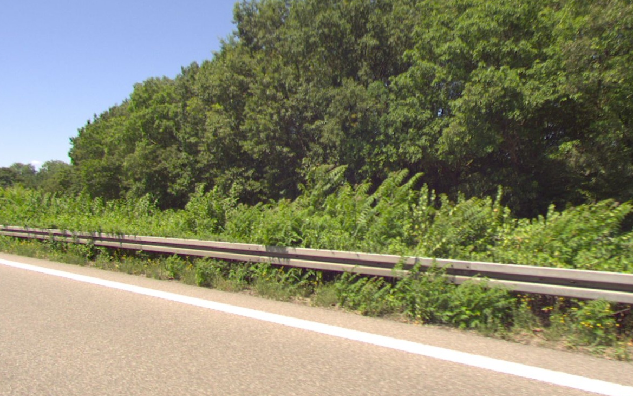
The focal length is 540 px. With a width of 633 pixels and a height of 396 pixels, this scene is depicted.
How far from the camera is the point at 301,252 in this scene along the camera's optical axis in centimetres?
854

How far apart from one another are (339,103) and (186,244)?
1017 inches

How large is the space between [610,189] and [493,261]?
2542cm

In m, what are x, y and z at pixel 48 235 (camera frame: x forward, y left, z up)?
(15.68, 7.64, -1.05)

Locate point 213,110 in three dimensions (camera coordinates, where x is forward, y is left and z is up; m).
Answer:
(52.67, 9.94, 8.26)

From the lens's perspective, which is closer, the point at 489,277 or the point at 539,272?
the point at 539,272

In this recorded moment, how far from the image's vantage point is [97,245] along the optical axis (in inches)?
530

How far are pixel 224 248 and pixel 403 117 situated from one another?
2449 cm

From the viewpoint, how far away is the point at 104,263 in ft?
43.3

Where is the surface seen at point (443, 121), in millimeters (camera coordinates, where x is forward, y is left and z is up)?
(32225, -7662, 4504)

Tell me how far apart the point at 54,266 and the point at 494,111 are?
73.0 ft

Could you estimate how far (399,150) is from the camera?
112 feet

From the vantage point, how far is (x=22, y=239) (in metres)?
17.6

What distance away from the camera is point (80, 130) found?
79.9m

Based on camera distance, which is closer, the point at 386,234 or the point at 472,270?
the point at 472,270

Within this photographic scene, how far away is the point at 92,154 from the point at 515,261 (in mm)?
81022

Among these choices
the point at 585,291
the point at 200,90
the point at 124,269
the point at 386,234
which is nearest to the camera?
the point at 585,291

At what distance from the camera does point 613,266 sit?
5525mm

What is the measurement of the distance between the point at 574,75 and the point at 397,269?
77.9 ft

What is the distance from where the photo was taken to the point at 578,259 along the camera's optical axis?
6095mm

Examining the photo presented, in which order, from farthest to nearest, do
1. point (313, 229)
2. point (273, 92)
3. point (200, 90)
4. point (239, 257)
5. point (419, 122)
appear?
point (200, 90)
point (273, 92)
point (419, 122)
point (239, 257)
point (313, 229)

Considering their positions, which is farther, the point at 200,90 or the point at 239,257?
the point at 200,90

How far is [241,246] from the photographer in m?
9.57
